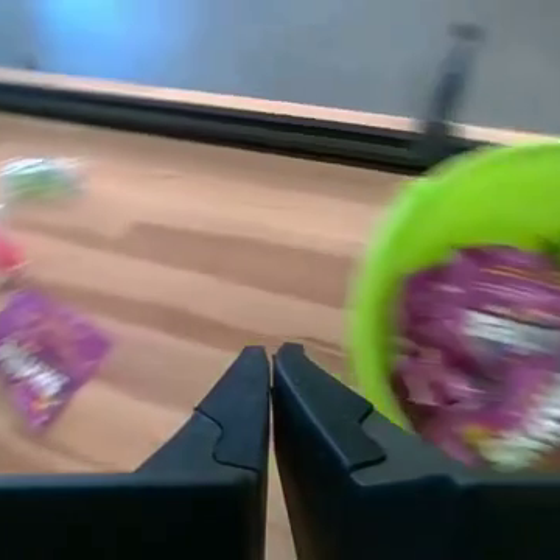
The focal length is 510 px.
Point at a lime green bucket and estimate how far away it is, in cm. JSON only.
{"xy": [515, 195], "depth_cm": 21.7}
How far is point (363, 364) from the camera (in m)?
0.188
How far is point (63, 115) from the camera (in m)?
0.404
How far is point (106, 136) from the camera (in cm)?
39.0
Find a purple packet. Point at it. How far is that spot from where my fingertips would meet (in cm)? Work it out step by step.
Where the fingertips would meet: pixel (274, 366), depth ≈ 10.9 cm
Purple packet: pixel (41, 349), depth ≈ 33.2 cm
Ahead = object depth − fingertip depth = 33.2 − 10.9 = 22.3 cm
Right of the fingertips ≈ -13.2 cm
Down from the fingertips ≈ 2.7 cm
Straight-line distance = √(ahead² + right² + down²) = √(22.3² + (-13.2)² + 2.7²) = 26.1 cm
